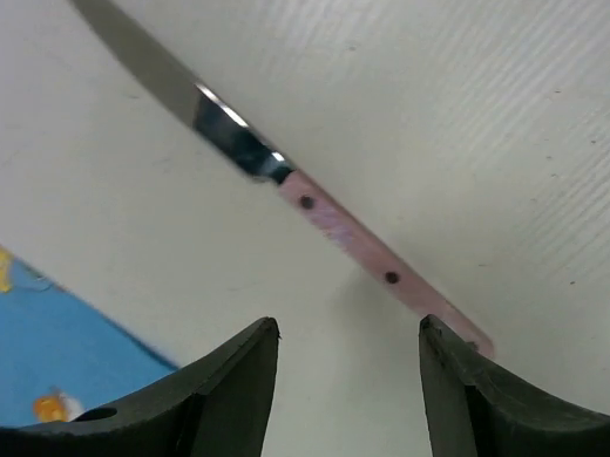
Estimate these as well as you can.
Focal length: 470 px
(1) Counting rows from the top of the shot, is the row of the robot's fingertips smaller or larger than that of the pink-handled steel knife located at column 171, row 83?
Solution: Larger.
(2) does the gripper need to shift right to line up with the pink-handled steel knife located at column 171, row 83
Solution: No.
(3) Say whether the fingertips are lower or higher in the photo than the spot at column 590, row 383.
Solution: Higher.
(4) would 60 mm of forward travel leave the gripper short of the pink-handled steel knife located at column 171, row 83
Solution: Yes.
